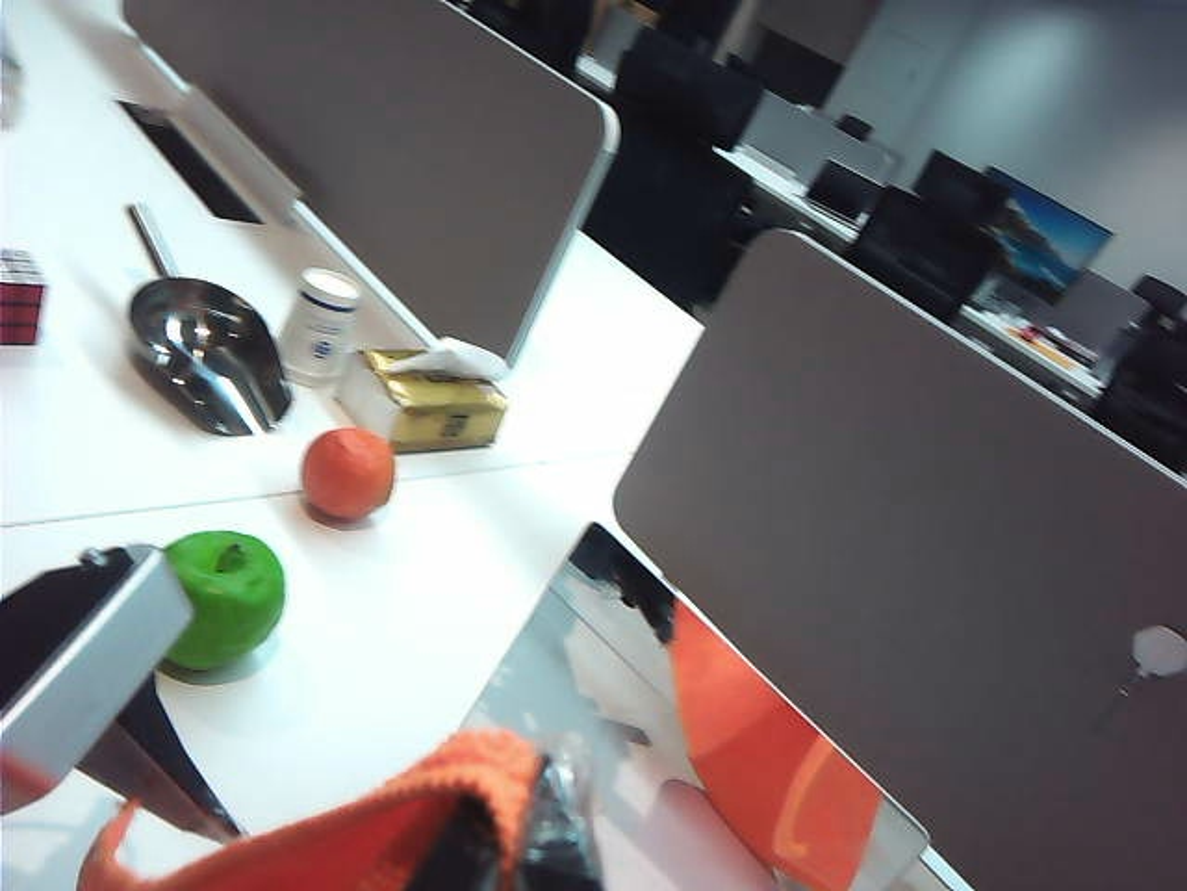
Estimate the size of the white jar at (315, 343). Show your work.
True size ≈ 11.2 cm
Edge pixels: (302, 383), (339, 274)
Size in pixels = √((339 − 302)² + (383 − 274)²) = 115 px
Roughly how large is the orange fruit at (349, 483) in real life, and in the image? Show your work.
True size ≈ 7.3 cm
Edge pixels: (349, 427), (349, 520)
Size in pixels = 520 − 427 = 93 px
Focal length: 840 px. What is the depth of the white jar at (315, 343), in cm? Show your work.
Depth = focal length × true size ÷ size in pixels = 840 × 11.2 ÷ 115 = 81.8 cm
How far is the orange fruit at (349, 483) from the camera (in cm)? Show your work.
Depth = focal length × true size ÷ size in pixels = 840 × 7.3 ÷ 93 = 65.9 cm
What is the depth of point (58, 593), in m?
0.215
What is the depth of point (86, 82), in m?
1.247
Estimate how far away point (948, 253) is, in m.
2.968
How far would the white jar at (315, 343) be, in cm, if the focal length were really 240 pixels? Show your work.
Depth = focal length × true size ÷ size in pixels = 240 × 11.2 ÷ 115 = 23.4 cm
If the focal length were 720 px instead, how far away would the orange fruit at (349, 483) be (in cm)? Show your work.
Depth = focal length × true size ÷ size in pixels = 720 × 7.3 ÷ 93 = 56.5 cm
